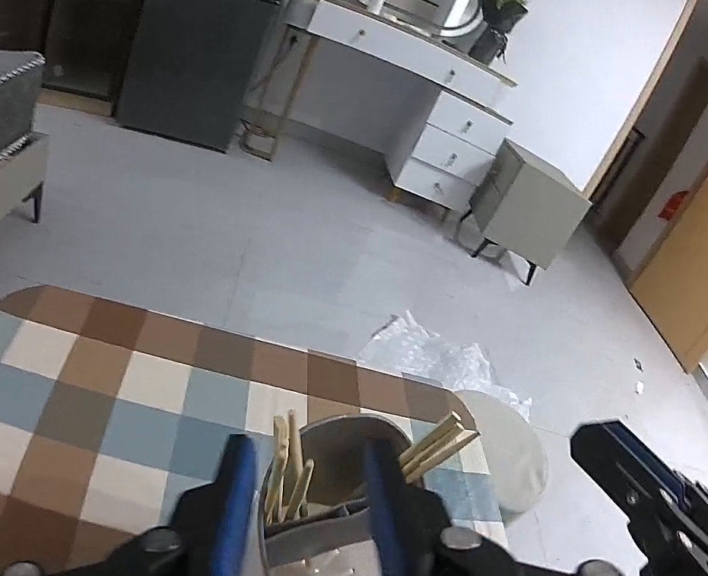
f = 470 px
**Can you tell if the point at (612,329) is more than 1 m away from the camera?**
yes

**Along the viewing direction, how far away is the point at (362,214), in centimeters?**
roughly 183.1 cm

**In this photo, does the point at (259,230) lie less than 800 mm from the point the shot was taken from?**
no

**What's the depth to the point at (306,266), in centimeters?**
roughly 138.2 cm

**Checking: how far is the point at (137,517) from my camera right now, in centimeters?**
roughly 30.8 cm

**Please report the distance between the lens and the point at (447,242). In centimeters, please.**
roughly 197.5 cm

